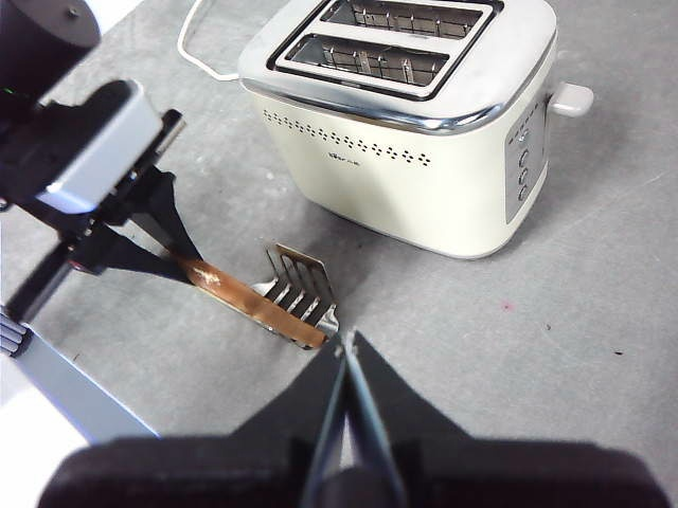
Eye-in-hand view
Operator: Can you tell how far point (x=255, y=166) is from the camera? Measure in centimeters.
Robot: 62.2 centimeters.
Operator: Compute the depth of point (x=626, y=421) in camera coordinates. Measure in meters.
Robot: 0.353 meters.
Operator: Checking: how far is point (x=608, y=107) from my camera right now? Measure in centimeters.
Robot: 51.7 centimeters.
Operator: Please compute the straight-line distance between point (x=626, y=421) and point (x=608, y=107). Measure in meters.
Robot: 0.334 meters.
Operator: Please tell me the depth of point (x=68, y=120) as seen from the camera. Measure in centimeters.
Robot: 25.5 centimeters.
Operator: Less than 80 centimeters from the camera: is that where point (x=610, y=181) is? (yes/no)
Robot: Yes.
